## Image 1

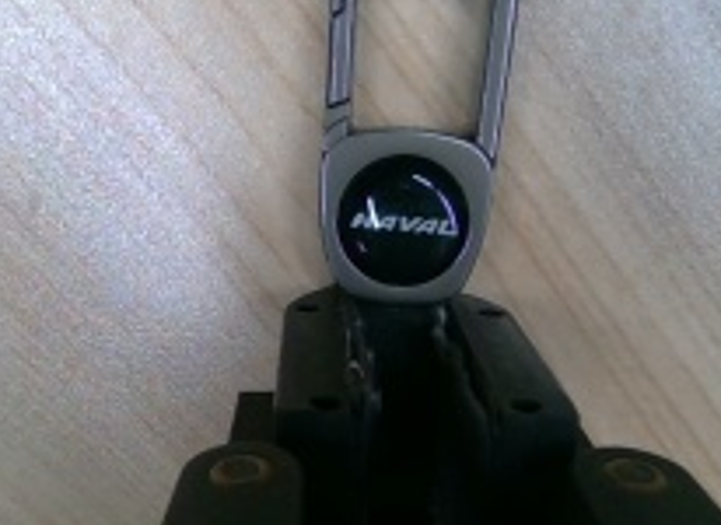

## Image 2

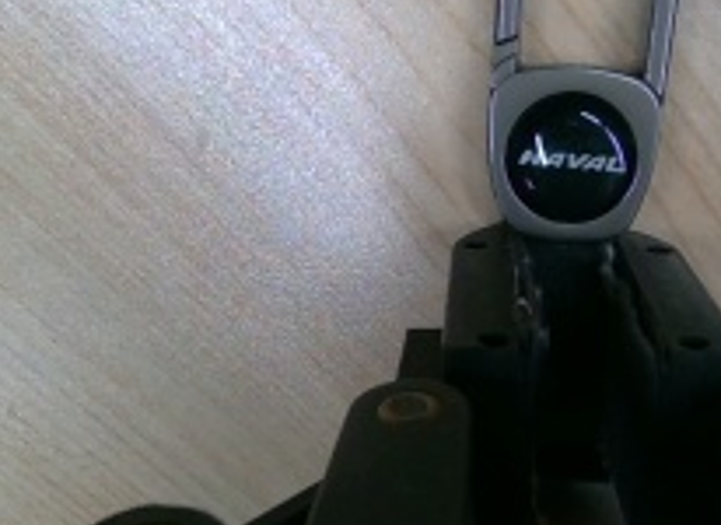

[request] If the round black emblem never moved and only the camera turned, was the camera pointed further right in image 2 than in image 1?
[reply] No
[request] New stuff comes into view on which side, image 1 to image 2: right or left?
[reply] Left
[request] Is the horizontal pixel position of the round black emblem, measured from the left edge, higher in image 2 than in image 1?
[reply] Yes
